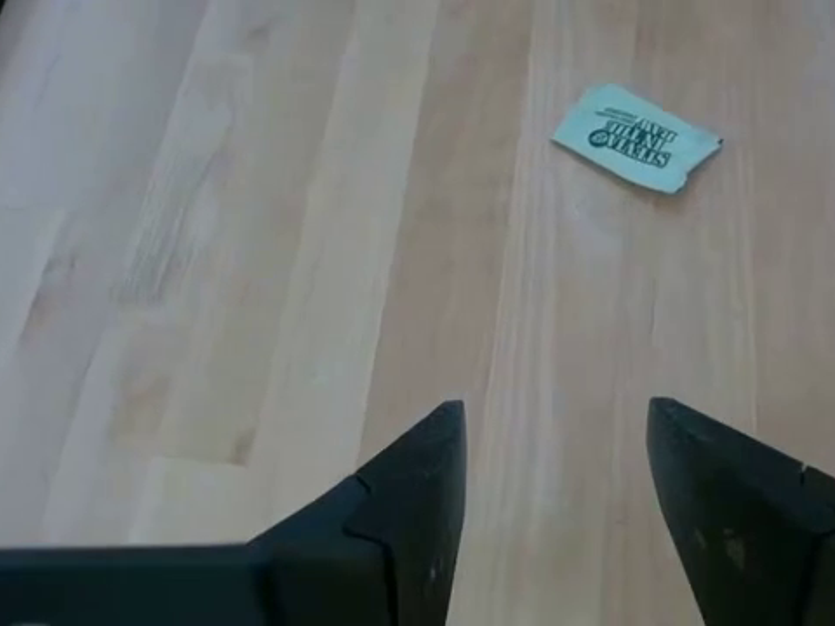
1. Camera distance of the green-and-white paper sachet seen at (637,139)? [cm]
22.4 centimeters
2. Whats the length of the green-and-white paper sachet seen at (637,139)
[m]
0.056 meters
